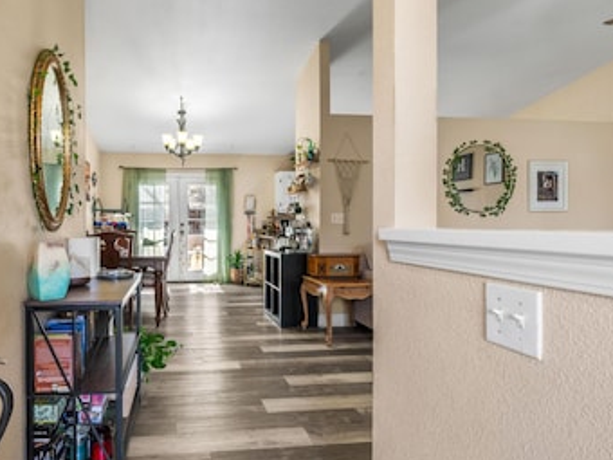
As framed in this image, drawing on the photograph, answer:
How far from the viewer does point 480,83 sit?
5313 millimetres

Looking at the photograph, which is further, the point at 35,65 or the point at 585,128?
the point at 585,128

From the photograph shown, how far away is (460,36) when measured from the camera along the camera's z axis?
4408 mm

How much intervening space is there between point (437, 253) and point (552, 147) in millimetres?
4432

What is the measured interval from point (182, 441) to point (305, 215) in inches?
121

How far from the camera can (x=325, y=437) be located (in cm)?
214

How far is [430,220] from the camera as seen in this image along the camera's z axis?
4.12ft

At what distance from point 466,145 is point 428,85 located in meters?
3.54

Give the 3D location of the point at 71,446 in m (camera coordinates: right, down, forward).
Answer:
(-0.99, 0.91, 1.56)

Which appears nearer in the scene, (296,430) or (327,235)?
(296,430)

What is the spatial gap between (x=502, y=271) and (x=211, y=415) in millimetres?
1895

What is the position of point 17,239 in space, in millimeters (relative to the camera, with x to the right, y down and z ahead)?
(-1098, 34, 1350)

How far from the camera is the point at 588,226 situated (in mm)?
5097

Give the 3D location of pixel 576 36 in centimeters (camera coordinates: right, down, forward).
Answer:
(257, -194, 470)

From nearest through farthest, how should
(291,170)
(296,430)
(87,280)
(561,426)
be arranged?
(561,426) → (87,280) → (296,430) → (291,170)

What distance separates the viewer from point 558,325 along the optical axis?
778 millimetres

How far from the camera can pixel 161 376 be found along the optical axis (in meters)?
2.74

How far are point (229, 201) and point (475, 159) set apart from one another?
416 centimetres

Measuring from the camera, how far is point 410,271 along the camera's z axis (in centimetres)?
116

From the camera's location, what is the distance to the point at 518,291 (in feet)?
2.76

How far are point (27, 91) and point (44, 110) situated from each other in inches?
4.8

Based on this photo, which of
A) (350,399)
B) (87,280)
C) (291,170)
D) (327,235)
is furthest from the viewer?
(291,170)

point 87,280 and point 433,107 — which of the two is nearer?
point 433,107
